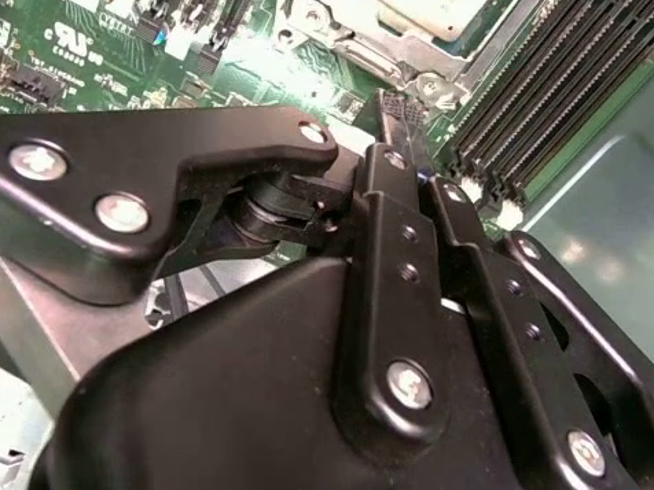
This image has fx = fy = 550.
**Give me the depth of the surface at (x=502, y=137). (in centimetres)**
19.9 cm

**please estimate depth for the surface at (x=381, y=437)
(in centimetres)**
6.4 cm

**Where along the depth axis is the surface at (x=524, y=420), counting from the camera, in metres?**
0.076 m

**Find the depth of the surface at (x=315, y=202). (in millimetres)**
121 mm

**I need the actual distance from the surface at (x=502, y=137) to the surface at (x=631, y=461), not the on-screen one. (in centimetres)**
13.2 cm

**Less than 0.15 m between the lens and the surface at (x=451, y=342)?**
Yes

